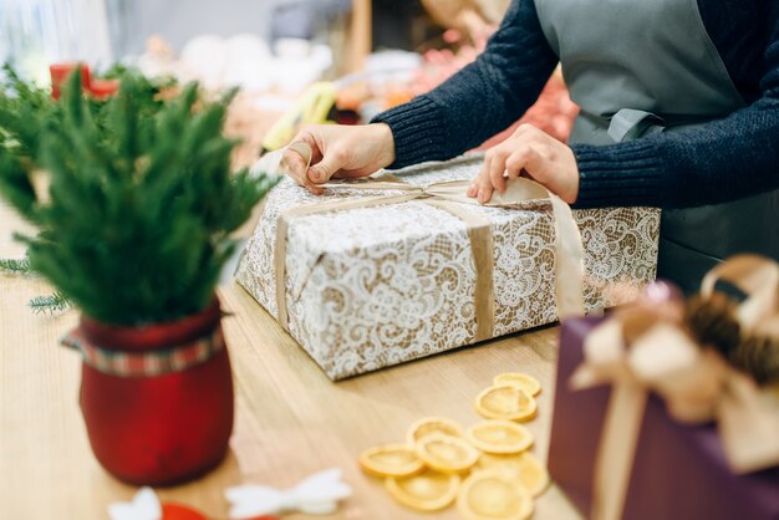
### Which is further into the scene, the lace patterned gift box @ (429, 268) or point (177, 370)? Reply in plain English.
In this photo, of the lace patterned gift box @ (429, 268) and point (177, 370), the more distant one is the lace patterned gift box @ (429, 268).

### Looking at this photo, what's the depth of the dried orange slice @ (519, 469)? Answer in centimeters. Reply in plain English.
In this image, the depth of the dried orange slice @ (519, 469) is roughly 84.9 cm.

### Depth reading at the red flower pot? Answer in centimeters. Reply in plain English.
The red flower pot has a depth from the camera of 79.2 cm.

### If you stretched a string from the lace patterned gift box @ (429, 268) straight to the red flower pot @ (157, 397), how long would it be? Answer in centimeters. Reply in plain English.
The 3D distance between the lace patterned gift box @ (429, 268) and the red flower pot @ (157, 397) comes to 29.0 cm.

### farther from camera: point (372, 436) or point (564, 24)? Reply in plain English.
Seen from the camera, of point (372, 436) and point (564, 24) the further one is point (564, 24).

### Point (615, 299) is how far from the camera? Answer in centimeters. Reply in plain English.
From where the picture was taken, point (615, 299) is about 111.3 cm away.

